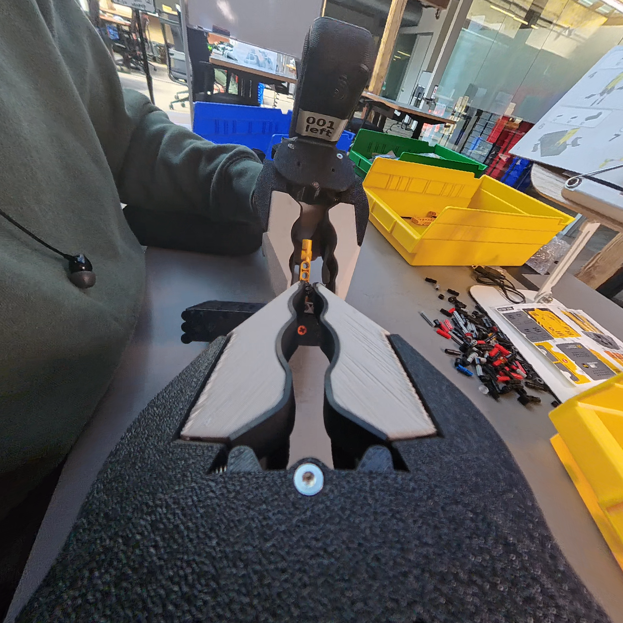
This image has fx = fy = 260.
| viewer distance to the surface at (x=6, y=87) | 16.0 cm |
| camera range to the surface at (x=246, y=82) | 252.7 cm |
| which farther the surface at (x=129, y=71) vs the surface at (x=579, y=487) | the surface at (x=129, y=71) |
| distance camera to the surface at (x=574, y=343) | 32.7 cm |
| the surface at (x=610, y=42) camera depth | 306.5 cm |
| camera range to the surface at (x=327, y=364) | 24.6 cm |
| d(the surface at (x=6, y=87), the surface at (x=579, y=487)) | 48.1 cm |
